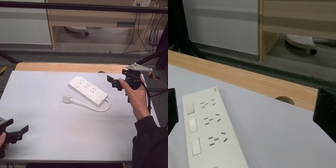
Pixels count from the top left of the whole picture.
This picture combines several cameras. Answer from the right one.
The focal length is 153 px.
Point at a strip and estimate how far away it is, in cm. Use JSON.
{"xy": [211, 135], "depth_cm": 26.6}
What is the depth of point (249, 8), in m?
1.328
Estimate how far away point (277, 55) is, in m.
1.670
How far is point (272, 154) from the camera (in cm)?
25.4
